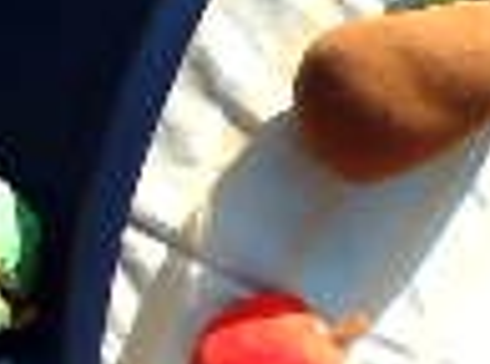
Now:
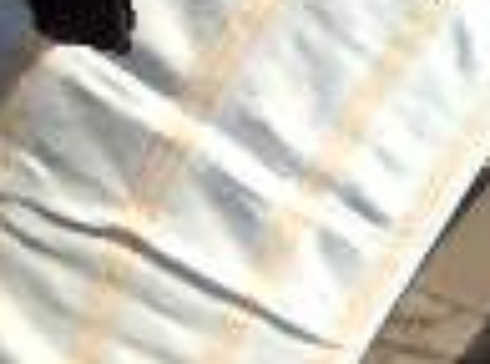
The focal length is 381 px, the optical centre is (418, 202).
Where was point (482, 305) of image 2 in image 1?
out of view
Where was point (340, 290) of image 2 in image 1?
out of view
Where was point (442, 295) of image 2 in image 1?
out of view
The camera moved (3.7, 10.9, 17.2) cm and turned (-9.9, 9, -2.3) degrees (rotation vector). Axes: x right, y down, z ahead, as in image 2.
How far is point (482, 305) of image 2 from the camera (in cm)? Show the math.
In image 1: out of view, so can't triangulate
Estimated depth ~ 159.7 cm
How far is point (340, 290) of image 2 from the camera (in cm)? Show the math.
In image 1: out of view, so can't triangulate
Estimated depth ~ 20.5 cm
